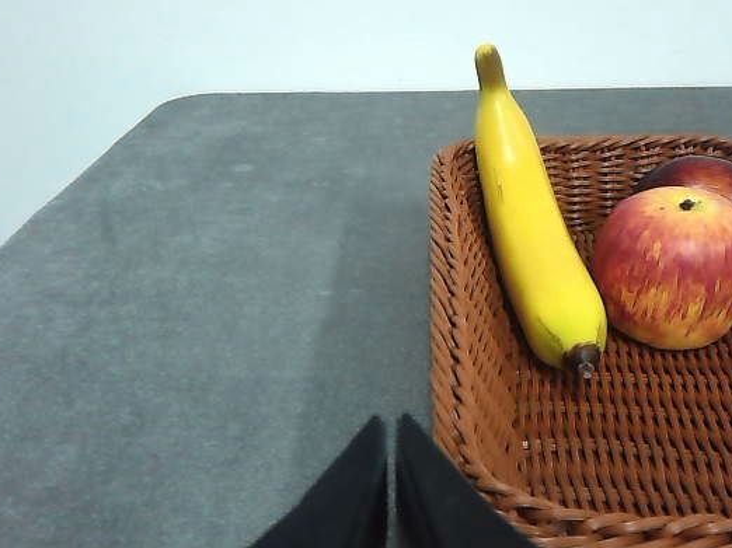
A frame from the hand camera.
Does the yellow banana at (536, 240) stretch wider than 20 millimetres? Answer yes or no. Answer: Yes
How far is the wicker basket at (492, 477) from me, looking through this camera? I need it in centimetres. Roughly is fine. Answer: 18 centimetres
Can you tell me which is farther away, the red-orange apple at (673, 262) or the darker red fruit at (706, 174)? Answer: The darker red fruit
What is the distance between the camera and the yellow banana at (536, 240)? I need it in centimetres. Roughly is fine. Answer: 31 centimetres
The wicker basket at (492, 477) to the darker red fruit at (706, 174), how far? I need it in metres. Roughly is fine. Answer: 0.23 metres
